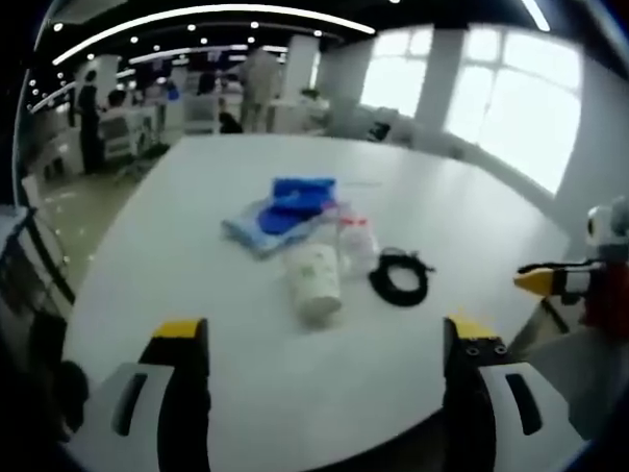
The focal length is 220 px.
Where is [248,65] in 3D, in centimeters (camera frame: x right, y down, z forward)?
(-79.5, -196.9, 192.0)

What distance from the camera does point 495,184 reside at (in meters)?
1.22

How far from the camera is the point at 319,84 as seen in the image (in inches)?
198.70

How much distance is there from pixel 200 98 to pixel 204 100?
0.202ft

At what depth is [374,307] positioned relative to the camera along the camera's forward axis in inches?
11.47

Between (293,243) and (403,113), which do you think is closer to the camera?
(293,243)

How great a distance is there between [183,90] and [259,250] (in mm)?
3168

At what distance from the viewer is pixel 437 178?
2.926ft

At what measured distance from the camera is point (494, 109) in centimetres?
157.8

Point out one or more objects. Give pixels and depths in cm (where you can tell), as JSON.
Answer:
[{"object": "coiled black cable", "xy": [400, 276]}, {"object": "blue cloth", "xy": [293, 198], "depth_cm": 43.1}, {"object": "clear plastic packet", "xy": [355, 239]}, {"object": "paper cup", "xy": [316, 280], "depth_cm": 25.0}, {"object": "white desk", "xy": [293, 401], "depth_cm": 17.8}]

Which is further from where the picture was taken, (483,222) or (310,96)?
(310,96)

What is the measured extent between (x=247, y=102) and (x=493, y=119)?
290.6 cm

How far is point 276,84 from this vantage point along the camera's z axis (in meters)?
2.19

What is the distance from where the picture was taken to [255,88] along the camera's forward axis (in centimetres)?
208.8

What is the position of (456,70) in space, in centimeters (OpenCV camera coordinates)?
(185.2, -218.0, 183.1)

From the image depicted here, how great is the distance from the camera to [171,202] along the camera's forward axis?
1.387 ft

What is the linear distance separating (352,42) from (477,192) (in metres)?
5.33

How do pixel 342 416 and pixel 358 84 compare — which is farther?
pixel 358 84
